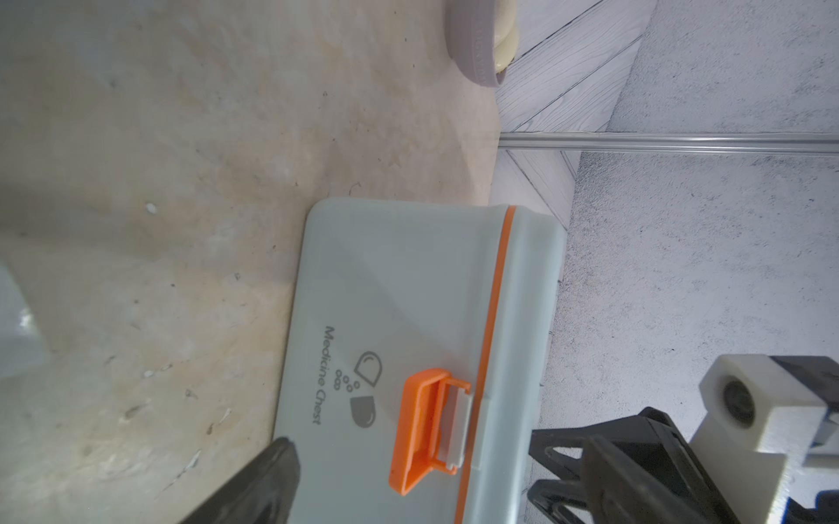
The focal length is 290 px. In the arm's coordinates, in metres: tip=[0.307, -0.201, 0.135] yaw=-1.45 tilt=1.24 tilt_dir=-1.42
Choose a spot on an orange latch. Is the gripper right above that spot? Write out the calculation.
Orange latch: at (415, 461)
Spot straight below the gripper: (174, 357)
Offset right in the image ≈ 0.019 m
Offset up in the image ≈ -0.042 m
Image right, in the arm's axes = (cos(yaw), sin(yaw)) = (cos(-1.45), sin(-1.45)) = (0.121, -0.993)
Image up, in the arm's axes = (-sin(yaw), cos(yaw)) = (0.993, 0.121)
Move = offset right × image right + offset up × image up = 0.019 × (0.121, -0.993) + (-0.042) × (0.993, 0.121) = (-0.039, -0.024) m
Target = tip + move = (0.307, -0.201) + (-0.039, -0.024) = (0.268, -0.225) m
Length of the move = √((-0.039)² + (-0.024)²) = 0.046 m
Lined up (within 0.02 m)? 0.046 ≥ 0.02, so no
